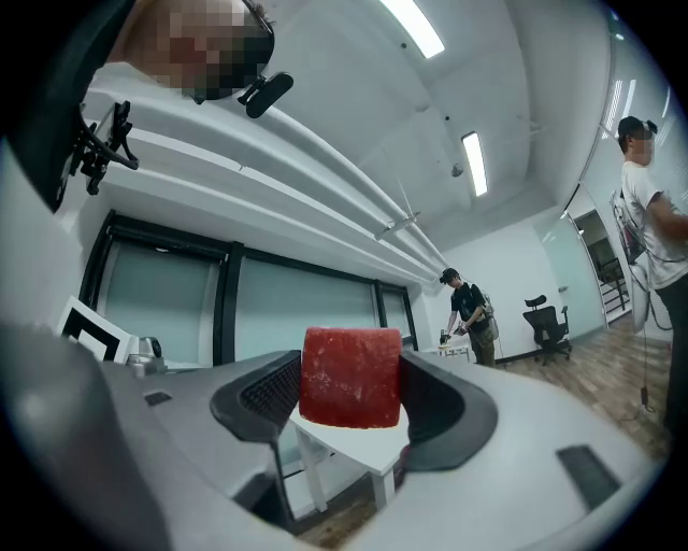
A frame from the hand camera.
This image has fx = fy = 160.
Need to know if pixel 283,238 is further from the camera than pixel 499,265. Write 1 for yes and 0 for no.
0
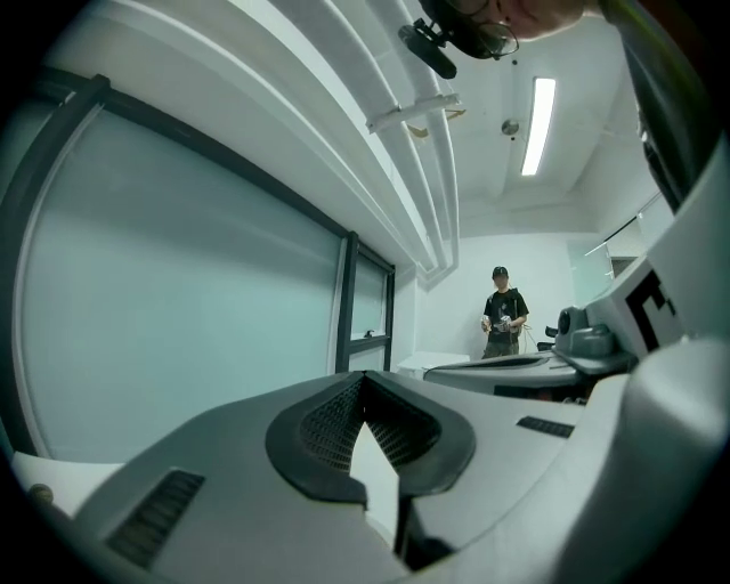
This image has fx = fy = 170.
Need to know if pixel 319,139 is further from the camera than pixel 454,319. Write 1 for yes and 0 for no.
0
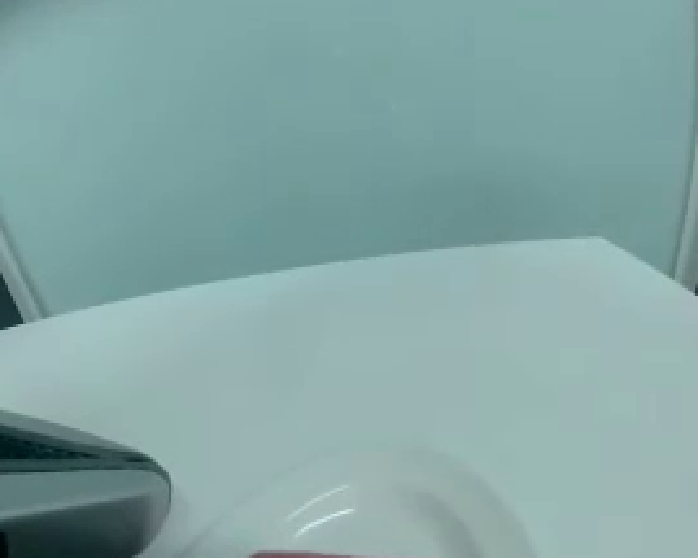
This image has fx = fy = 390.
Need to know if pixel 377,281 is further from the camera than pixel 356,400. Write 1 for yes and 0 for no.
1
